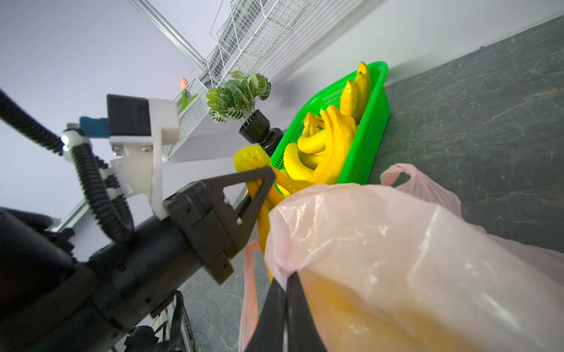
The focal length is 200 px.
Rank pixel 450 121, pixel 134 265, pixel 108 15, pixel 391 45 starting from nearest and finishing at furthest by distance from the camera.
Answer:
pixel 134 265 < pixel 450 121 < pixel 391 45 < pixel 108 15

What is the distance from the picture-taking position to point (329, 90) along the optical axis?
0.511m

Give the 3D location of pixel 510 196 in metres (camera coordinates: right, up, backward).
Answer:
(0.246, -0.026, -0.214)

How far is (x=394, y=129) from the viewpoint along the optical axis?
1.303 feet

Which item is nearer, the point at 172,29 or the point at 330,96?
the point at 330,96

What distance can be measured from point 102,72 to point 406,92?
35.98 inches

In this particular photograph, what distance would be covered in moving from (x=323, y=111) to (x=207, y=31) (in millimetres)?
594

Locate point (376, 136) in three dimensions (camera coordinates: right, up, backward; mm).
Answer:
(177, 61, -377)

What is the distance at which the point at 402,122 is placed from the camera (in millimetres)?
393

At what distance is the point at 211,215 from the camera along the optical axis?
138mm

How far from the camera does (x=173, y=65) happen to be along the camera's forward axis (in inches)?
30.50

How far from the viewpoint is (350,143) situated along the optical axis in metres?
0.311

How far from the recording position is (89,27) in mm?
651

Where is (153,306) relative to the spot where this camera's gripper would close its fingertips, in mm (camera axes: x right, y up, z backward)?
(-84, -30, -31)

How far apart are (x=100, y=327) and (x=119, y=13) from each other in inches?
38.15

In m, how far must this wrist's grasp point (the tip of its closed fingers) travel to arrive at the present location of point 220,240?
0.065

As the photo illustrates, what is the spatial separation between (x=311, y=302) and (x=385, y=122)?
1.353 feet

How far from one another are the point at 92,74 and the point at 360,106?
0.835 m

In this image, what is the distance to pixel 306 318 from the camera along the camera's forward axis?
6.3 centimetres

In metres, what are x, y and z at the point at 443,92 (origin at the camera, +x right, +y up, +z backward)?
(0.294, 0.135, -0.362)

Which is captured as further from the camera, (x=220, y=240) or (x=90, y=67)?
(x=90, y=67)

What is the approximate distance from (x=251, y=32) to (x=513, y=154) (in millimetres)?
641

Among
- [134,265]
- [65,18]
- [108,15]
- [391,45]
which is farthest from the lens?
[108,15]

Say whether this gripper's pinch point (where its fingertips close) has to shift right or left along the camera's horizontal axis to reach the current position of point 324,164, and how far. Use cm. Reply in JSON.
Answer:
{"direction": "right", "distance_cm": 6.7}

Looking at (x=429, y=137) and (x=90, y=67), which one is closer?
(x=429, y=137)

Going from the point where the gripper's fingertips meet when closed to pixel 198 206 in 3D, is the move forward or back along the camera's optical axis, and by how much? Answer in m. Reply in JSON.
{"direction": "forward", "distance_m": 0.039}

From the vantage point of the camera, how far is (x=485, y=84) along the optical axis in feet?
1.022
